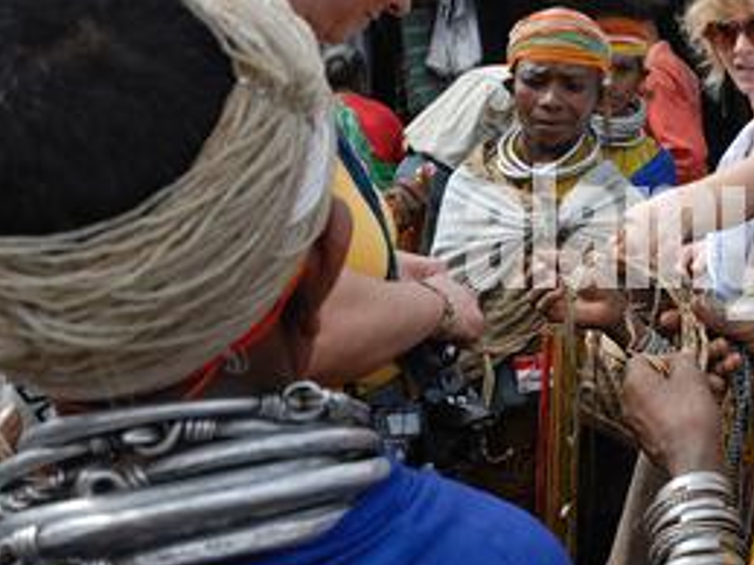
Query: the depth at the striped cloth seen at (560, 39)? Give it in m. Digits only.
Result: 3.617
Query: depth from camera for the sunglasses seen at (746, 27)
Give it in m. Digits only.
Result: 3.645
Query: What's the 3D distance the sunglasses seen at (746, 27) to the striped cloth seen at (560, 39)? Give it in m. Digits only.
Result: 0.331
